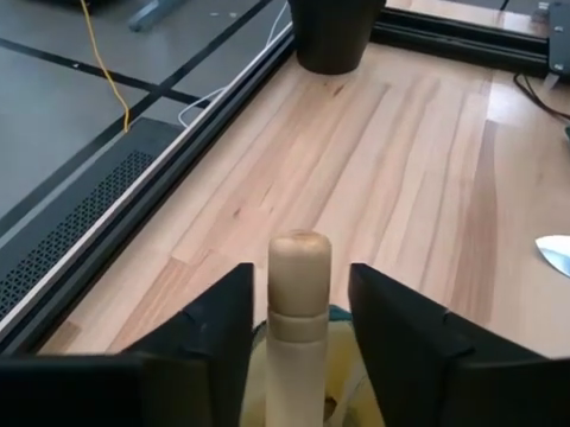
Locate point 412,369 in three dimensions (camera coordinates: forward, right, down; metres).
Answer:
(0.070, 0.023, 0.028)

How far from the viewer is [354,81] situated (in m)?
0.476

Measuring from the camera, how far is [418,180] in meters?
0.370

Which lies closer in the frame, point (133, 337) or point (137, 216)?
point (133, 337)

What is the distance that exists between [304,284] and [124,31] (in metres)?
2.672

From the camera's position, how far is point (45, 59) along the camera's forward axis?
2.078 meters

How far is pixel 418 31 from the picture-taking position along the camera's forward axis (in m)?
0.531

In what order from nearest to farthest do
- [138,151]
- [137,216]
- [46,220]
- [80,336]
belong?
[80,336] → [137,216] → [46,220] → [138,151]

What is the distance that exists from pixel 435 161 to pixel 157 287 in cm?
28.6

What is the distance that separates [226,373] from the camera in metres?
0.070

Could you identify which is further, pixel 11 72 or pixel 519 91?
pixel 11 72

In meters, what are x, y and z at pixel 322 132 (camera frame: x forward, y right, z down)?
(0.411, 0.039, -0.086)

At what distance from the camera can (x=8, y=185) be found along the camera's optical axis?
57.84 inches

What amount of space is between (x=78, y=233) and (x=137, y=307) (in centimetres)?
28.7

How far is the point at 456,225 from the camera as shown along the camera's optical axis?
0.336 m

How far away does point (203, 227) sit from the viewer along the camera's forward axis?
1.067ft

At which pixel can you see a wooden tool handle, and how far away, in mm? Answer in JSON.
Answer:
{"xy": [299, 295], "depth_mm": 101}

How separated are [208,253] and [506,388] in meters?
0.277
